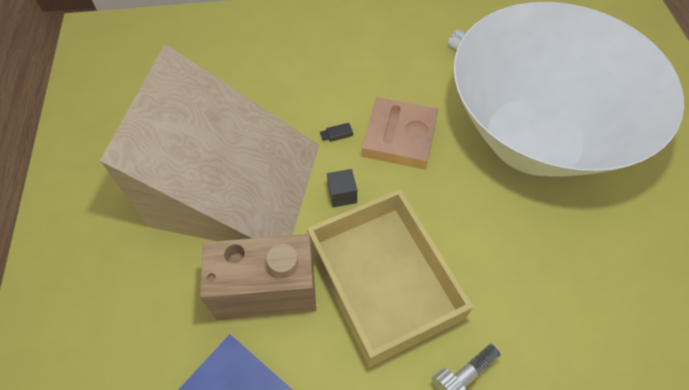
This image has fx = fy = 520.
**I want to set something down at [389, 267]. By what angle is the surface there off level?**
0 degrees

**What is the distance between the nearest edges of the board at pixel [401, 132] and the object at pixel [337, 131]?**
1.7 centimeters

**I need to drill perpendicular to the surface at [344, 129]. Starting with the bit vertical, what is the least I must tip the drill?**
2 degrees

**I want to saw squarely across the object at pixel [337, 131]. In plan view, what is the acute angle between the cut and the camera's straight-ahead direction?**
17 degrees

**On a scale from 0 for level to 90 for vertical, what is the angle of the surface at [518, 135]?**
0 degrees

